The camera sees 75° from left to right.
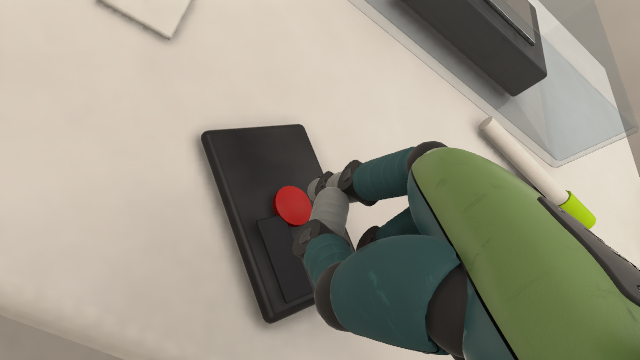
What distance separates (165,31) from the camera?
0.879ft

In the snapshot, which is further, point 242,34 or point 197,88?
point 242,34

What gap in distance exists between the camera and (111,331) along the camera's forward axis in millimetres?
189

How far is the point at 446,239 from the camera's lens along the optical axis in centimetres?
10.2

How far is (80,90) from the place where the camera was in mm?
225

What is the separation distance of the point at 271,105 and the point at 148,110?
0.289 ft

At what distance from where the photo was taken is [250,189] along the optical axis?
0.248m

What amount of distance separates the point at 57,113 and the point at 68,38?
50mm

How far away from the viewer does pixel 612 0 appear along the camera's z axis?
1.275m

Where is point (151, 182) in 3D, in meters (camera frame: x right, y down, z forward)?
(-0.092, 0.001, 0.226)

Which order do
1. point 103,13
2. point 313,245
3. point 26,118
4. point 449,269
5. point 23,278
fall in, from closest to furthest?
point 449,269
point 313,245
point 23,278
point 26,118
point 103,13

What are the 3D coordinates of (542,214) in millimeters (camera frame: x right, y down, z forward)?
(52, 8, 97)

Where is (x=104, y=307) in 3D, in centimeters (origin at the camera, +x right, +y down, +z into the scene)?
(-9.8, 5.8, 18.9)

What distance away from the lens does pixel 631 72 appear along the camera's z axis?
4.718 ft

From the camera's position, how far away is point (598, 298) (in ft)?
0.242

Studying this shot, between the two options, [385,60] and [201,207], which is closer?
[201,207]

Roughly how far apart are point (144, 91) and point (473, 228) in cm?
21.5

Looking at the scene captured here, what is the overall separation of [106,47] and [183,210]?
0.356ft

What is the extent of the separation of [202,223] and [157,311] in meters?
0.052

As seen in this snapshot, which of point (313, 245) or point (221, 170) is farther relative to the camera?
point (221, 170)

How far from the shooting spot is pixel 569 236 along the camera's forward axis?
0.295 feet

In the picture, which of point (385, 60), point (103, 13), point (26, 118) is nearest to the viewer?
point (26, 118)

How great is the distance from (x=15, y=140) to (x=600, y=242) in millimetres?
234
